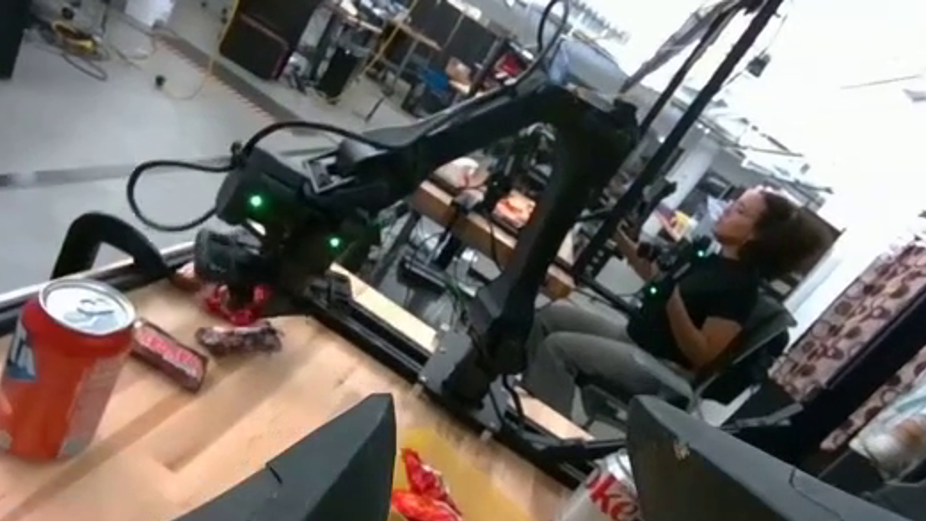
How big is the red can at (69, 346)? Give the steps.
Physical size ~ 12.7 cm
Opposite edges: (33, 457), (91, 281)
Size in the image = sqrt((91 - 33)**2 + (457 - 281)**2) = 185 px
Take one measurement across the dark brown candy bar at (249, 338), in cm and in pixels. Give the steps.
Physical size ~ 8.9 cm
Opposite edges: (202, 343), (280, 336)
Size in the image = sqrt((280 - 202)**2 + (343 - 336)**2) = 78 px
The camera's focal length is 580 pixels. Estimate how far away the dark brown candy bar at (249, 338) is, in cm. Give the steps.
Depth = focal length * physical size / size in the image = 580 * 8.9 / 78 = 66.2 cm
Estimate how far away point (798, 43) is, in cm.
434.2
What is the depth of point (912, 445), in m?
2.212
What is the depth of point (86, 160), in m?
2.555
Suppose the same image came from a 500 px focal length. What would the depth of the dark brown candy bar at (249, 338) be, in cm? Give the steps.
Depth = focal length * physical size / size in the image = 500 * 8.9 / 78 = 57.1 cm
